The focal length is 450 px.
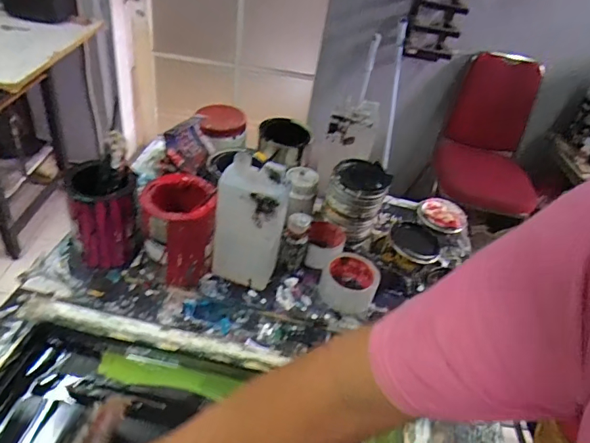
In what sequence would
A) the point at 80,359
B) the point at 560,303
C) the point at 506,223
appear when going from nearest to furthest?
1. the point at 560,303
2. the point at 80,359
3. the point at 506,223

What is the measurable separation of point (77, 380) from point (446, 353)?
49.2cm

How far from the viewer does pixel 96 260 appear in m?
0.71

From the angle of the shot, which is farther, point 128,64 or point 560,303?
point 128,64

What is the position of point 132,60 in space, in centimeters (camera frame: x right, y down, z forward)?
(-77.0, -76.1, 210.8)

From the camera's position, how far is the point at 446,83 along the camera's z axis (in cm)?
210.8

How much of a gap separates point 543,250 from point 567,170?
2272mm

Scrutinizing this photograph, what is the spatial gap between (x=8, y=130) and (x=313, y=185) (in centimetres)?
130.8

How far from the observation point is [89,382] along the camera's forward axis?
576 millimetres

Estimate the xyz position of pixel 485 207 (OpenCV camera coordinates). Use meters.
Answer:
(0.895, -0.066, 2.087)

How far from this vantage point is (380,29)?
6.332 feet

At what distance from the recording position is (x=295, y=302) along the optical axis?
0.73 m

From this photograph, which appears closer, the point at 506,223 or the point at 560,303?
the point at 560,303

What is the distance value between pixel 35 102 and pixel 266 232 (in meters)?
1.70

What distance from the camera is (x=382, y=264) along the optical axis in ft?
2.68

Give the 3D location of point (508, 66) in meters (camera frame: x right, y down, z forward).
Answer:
(0.995, -0.722, 2.077)

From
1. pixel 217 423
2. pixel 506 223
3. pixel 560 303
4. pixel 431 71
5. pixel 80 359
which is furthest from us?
pixel 506 223

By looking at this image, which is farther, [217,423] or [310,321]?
[310,321]

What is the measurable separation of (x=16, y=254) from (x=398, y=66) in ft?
5.90

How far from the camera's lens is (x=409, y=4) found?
1821 mm

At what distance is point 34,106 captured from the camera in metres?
1.92

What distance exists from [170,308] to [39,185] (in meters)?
1.72

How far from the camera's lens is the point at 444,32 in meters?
1.85
